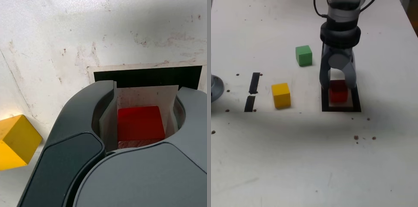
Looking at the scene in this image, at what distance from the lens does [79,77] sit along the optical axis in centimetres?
16.2

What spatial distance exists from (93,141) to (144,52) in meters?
0.10

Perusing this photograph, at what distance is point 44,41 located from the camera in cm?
14.5

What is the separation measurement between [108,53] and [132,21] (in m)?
0.03

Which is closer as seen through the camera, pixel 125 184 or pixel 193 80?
pixel 125 184

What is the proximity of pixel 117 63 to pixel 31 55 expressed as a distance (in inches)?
3.06

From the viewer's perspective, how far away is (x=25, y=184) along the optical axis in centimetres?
28.3

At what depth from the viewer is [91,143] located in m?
0.07

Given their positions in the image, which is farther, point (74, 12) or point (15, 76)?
point (15, 76)

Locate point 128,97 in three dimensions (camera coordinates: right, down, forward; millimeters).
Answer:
(25, -6, 169)

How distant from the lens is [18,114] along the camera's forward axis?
195 mm

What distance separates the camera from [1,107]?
191 millimetres

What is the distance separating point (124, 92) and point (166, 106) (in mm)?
46

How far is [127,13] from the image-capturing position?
127 mm

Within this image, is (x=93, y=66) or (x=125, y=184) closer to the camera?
(x=125, y=184)

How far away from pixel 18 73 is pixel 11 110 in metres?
0.05

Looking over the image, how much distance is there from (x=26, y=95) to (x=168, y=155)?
0.16 metres

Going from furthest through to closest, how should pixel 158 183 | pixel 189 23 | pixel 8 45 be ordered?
1. pixel 8 45
2. pixel 189 23
3. pixel 158 183

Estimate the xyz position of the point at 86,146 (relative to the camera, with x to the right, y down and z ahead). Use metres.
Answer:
(-0.007, 0.018, 0.071)

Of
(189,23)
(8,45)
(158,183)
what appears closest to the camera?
(158,183)

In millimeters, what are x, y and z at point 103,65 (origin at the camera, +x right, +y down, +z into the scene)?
(0, -34, 152)

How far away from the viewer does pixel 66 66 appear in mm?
156

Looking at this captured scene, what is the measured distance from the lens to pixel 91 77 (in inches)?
6.31
